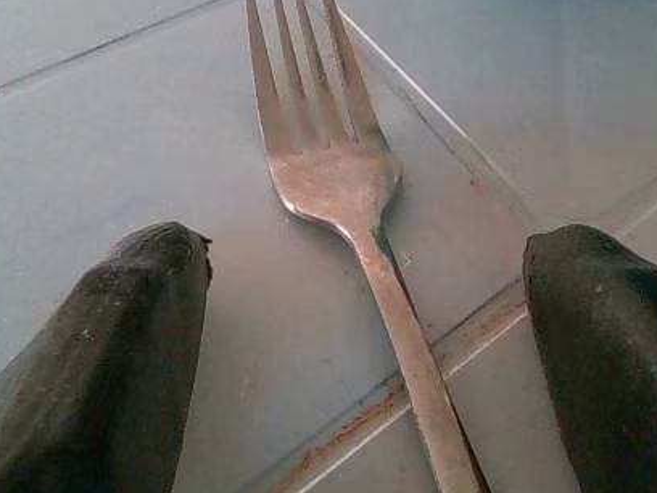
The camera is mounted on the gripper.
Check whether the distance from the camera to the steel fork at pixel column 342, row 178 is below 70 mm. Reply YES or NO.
NO
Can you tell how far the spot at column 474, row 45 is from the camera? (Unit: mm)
147 mm
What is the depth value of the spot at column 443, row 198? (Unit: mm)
119 mm
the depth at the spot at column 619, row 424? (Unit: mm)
72 mm
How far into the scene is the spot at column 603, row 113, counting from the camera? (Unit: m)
0.131 m
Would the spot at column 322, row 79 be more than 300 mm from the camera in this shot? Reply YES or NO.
NO
